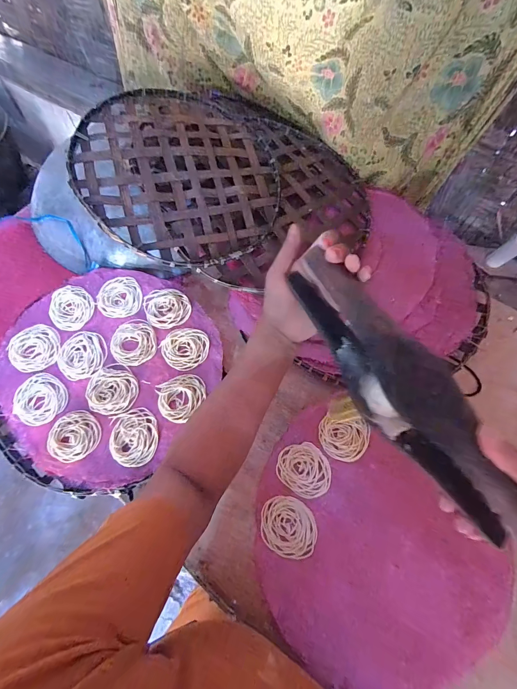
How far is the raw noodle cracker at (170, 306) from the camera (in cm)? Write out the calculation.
Edge pixels: (143, 308), (191, 308)
True size ≈ 8.3 cm
Apparent size = 191 − 143 = 48 px
Focal length ≈ 300 px
Distance = focal length × true size / apparent size = 300 × 8.3 / 48 = 51.9 cm
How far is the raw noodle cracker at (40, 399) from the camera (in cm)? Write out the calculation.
Edge pixels: (12, 399), (68, 399)
True size ≈ 8.7 cm
Apparent size = 68 − 12 = 56 px
Distance = focal length × true size / apparent size = 300 × 8.7 / 56 = 46.6 cm
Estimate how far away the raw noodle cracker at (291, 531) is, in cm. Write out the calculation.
Edge pixels: (288, 495), (288, 559)
True size ≈ 8.8 cm
Apparent size = 559 − 495 = 64 px
Distance = focal length × true size / apparent size = 300 × 8.8 / 64 = 41.2 cm
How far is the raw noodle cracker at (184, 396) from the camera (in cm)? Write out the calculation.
Edge pixels: (155, 391), (206, 391)
True size ≈ 8.0 cm
Apparent size = 206 − 155 = 51 px
Distance = focal length × true size / apparent size = 300 × 8.0 / 51 = 47.1 cm
